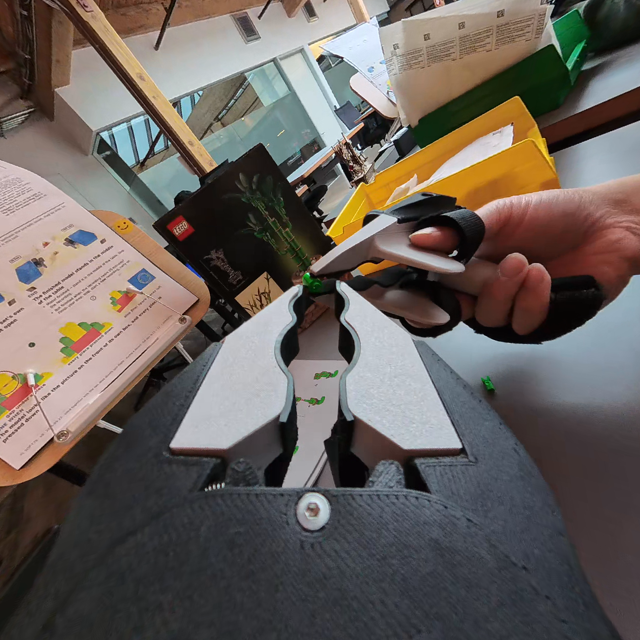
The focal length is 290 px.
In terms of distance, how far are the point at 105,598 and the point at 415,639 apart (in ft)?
0.143

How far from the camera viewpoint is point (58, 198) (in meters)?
0.417

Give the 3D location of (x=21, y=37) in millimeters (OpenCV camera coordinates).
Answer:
(-2807, -2662, 2625)

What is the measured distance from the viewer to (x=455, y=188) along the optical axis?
0.348 meters

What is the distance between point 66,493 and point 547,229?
339.2 centimetres

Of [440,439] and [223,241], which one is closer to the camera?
[440,439]

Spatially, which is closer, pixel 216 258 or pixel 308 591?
pixel 308 591

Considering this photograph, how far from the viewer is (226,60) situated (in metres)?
4.448

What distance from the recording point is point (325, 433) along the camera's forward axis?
0.304m

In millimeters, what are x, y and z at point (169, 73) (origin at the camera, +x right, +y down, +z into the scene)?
(-2095, -3432, 3881)

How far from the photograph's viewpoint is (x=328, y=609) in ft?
0.136

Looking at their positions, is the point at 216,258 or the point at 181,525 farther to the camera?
the point at 216,258

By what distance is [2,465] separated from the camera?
32.8 centimetres

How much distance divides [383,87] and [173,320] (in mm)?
1166

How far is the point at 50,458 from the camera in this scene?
0.348m

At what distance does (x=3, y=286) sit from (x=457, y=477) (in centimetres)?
53.5

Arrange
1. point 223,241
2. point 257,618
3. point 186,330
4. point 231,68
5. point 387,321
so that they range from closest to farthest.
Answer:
1. point 257,618
2. point 387,321
3. point 223,241
4. point 186,330
5. point 231,68

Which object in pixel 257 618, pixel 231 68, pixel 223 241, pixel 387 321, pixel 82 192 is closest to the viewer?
pixel 257 618

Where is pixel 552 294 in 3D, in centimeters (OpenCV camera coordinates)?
(12.6, -1.5, 15.5)

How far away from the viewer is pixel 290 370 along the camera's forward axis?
429mm

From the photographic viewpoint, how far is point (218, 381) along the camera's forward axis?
82mm

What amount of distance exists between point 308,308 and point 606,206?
377mm

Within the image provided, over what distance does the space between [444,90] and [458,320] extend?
0.630 metres
